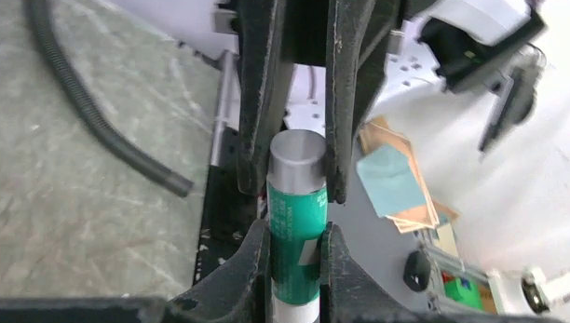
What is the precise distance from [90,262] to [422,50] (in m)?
0.445

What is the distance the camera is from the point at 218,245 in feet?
1.770

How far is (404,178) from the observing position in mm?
959

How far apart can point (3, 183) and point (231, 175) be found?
0.904 ft

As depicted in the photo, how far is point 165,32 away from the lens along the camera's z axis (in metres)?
0.737

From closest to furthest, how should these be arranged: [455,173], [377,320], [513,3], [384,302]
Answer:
[377,320] → [384,302] → [513,3] → [455,173]

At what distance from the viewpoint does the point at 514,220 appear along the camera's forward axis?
1780 mm

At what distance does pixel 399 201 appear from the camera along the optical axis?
0.901m

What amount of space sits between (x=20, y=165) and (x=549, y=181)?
1759 mm

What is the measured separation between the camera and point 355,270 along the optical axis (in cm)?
9.5

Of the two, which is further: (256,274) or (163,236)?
(163,236)

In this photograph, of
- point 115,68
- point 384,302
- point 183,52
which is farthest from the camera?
point 183,52

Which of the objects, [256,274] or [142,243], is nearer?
[256,274]

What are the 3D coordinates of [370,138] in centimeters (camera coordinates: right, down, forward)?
(20.4, -5.5, 94.7)

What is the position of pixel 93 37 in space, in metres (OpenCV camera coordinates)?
(-0.267, -0.173, 0.596)

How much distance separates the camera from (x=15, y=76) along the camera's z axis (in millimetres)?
495

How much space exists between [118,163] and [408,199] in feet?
2.131

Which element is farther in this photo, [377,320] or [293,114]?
[293,114]

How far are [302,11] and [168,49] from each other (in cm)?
57.1

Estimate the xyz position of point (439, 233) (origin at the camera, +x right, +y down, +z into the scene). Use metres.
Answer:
(0.587, 0.272, 1.473)

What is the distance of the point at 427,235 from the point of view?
921mm

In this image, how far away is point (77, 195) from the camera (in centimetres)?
46.4

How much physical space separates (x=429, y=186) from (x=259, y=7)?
1.479 metres
